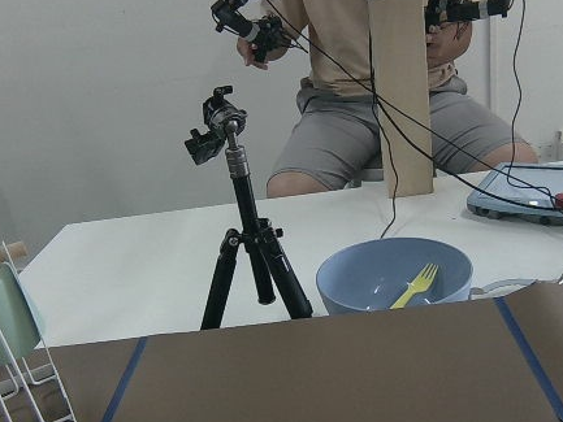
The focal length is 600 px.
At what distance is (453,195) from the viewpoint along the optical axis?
1194mm

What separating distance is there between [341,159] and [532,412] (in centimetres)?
103.6

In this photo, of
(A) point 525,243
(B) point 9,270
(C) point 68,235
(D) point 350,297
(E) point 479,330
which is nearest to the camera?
(B) point 9,270

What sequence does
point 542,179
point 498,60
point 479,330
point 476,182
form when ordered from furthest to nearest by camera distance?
point 498,60 > point 476,182 > point 542,179 > point 479,330

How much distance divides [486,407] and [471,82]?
213.4 cm

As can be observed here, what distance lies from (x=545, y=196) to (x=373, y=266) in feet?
1.37

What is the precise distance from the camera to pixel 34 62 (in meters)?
2.40

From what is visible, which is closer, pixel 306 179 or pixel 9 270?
pixel 9 270

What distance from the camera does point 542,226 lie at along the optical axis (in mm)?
1006

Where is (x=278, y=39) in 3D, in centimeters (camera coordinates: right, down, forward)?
(-0.5, -38.7, 139.5)

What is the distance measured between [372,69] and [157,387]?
2.557ft

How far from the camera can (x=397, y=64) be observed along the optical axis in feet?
3.76

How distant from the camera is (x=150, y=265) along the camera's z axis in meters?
1.11

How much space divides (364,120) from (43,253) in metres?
0.83

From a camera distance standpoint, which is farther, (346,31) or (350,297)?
(346,31)

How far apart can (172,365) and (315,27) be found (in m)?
1.19

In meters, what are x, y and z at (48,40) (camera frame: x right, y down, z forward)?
(-0.874, -0.639, 2.366)

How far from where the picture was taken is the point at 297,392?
554 mm

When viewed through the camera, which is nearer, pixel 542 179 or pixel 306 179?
pixel 542 179

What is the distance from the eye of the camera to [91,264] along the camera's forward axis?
45.52 inches

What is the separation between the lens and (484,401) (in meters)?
0.50

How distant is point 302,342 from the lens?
2.060 ft

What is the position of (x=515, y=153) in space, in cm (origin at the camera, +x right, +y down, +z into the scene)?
(51.0, -12.5, 130.4)
